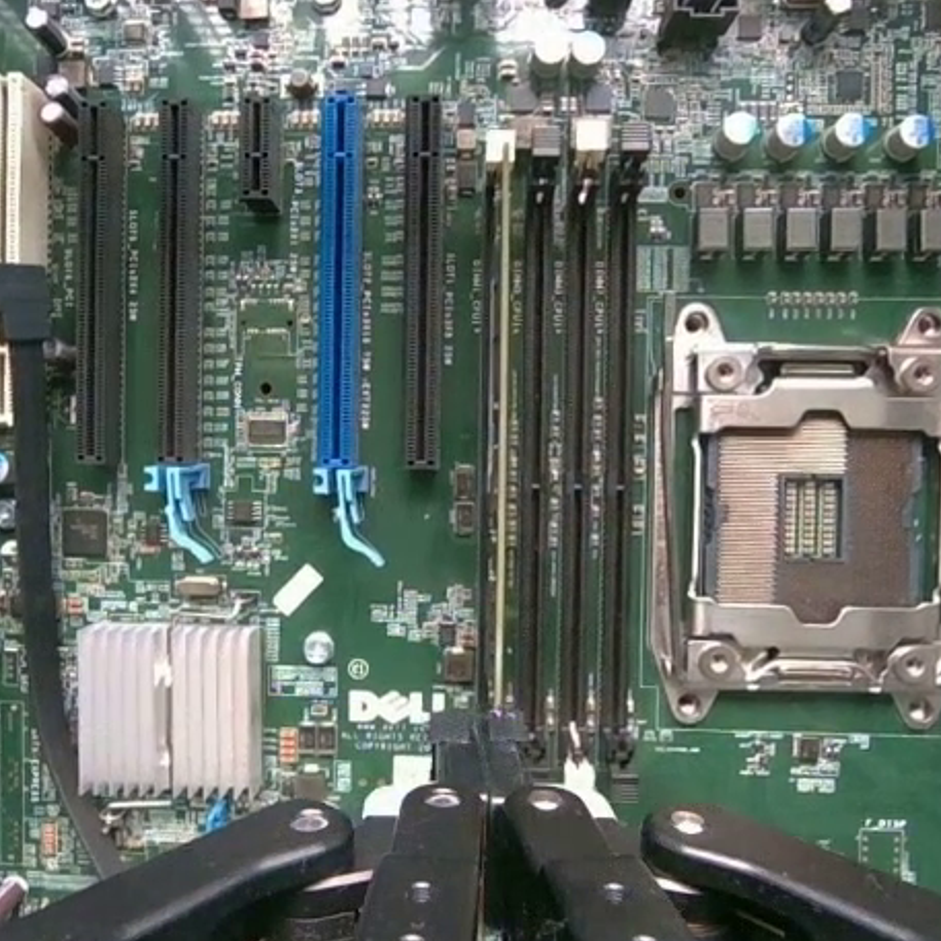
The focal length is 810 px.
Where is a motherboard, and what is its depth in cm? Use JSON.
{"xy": [659, 208], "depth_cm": 20.0}
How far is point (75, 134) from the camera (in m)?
0.204
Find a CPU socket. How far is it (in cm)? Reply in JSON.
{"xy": [810, 466], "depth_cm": 19.7}
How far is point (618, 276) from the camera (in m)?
0.199
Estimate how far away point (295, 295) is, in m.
0.206
